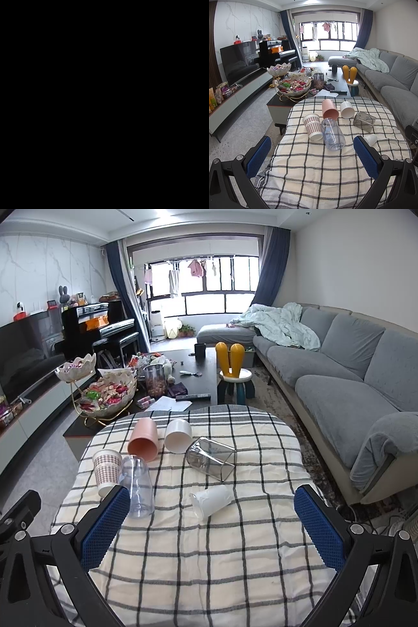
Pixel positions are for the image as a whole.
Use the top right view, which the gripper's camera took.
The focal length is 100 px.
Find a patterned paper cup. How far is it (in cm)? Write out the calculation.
Location: (312, 126)
Edge pixels: (309, 113), (315, 140)
Span in pixels = √((315 − 309)² + (140 − 113)²) = 28 px
Physical span ≈ 11.0 cm
Distance from the camera = focal length × physical span / span in pixels = 100 × 11.0 / 28 = 39.3 cm
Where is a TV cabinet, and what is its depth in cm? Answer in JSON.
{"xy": [237, 93], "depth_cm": 118.0}
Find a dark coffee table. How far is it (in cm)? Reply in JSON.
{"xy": [339, 78], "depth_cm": 115.7}
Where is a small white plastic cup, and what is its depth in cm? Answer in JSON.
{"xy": [370, 138], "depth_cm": 30.4}
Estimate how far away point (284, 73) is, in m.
0.685
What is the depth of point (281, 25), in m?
2.527
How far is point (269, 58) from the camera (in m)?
2.046
